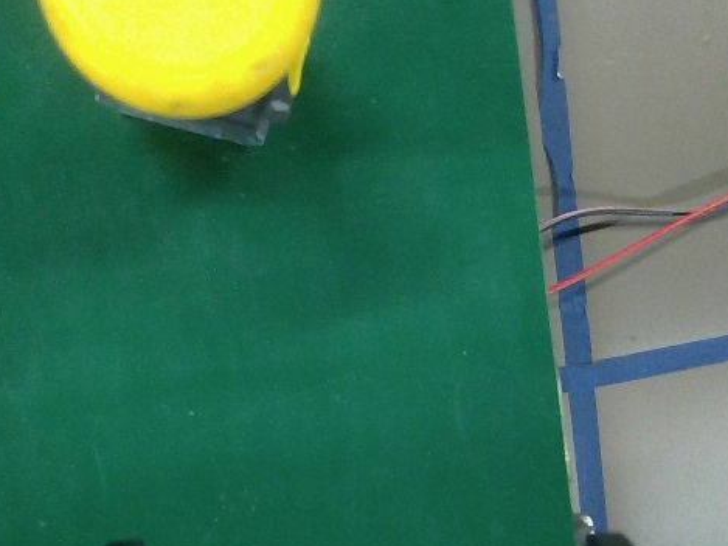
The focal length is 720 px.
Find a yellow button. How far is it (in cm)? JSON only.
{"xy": [185, 17], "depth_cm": 11.1}
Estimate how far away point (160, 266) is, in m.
0.17
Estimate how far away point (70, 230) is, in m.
0.17
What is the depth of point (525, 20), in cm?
24.5
